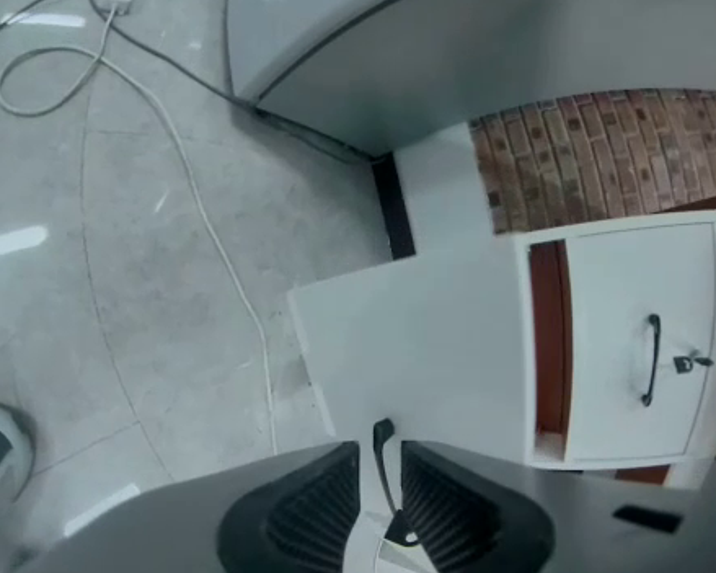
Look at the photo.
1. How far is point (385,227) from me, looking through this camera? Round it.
Close to 33 in.
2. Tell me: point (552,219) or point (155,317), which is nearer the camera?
I'd say point (155,317).
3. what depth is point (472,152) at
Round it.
Point (472,152) sits about 27 in away.
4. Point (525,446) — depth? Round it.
About 10 in from the camera.
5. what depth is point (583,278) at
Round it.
The depth is 8 in.
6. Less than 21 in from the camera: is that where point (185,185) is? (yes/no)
yes
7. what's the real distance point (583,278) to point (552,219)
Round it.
approx 22 in
